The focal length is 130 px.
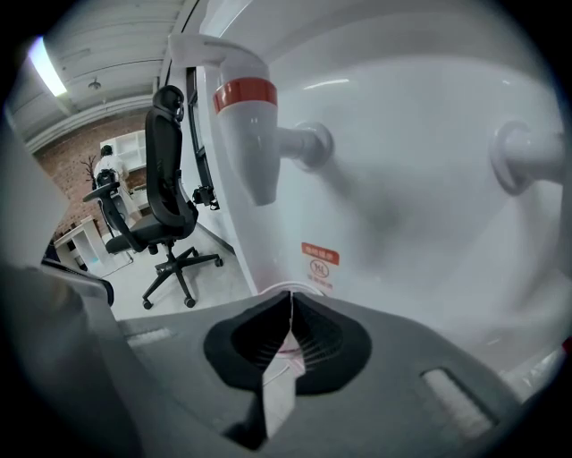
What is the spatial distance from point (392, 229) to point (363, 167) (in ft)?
0.117

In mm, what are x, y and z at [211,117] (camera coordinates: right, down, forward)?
(-62, -87, 82)

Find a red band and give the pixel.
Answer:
(246, 92)

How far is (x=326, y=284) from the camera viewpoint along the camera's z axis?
11.1cm

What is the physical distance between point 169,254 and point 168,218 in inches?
13.85

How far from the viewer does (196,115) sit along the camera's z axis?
138.4 centimetres

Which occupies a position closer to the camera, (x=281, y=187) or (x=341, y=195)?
(x=341, y=195)

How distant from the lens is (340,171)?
0.228 ft

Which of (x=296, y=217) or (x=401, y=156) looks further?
(x=296, y=217)

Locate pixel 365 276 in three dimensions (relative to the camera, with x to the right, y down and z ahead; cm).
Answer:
(5.2, 3.4, 8.3)

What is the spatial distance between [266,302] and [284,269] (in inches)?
2.27

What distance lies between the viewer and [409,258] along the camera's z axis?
0.191ft

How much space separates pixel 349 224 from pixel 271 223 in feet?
0.222

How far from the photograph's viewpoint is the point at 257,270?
14.5cm

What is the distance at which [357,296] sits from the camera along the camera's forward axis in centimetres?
9.2

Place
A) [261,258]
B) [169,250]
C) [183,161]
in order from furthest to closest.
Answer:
[183,161], [169,250], [261,258]

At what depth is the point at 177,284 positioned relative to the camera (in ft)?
2.686

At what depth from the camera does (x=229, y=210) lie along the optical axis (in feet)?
0.380
